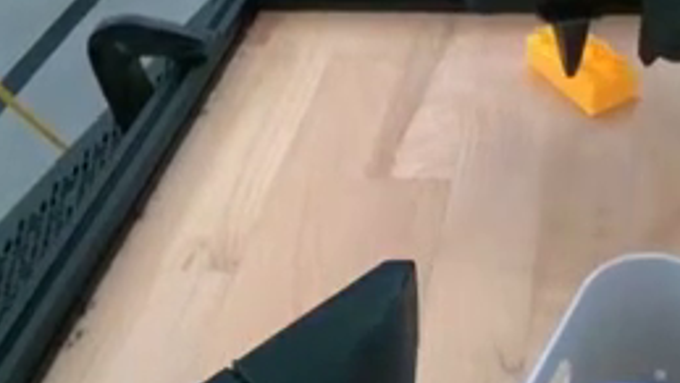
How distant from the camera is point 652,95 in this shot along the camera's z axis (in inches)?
17.80

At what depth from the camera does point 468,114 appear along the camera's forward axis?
0.470 metres

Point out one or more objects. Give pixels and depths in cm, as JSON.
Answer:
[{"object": "brick", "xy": [581, 82], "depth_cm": 45.0}]

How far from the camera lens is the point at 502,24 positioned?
525 mm

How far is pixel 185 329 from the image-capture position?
0.402 metres

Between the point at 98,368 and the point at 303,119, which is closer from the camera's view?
the point at 98,368

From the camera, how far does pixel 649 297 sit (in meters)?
0.282

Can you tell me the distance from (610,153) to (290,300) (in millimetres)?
177

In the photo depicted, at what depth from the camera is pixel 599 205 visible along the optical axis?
0.403 meters

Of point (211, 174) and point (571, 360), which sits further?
point (211, 174)

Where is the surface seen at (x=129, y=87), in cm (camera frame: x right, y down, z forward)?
(-12.5, -6.4, 55.0)

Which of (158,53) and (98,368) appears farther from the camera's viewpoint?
(158,53)

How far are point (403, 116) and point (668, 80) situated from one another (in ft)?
0.501

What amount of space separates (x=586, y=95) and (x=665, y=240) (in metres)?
0.103

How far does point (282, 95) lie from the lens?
1.680ft

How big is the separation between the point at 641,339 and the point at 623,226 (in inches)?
4.16

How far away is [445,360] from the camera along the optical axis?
360mm

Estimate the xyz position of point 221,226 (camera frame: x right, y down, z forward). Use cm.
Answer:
(-5.6, 1.7, 44.3)
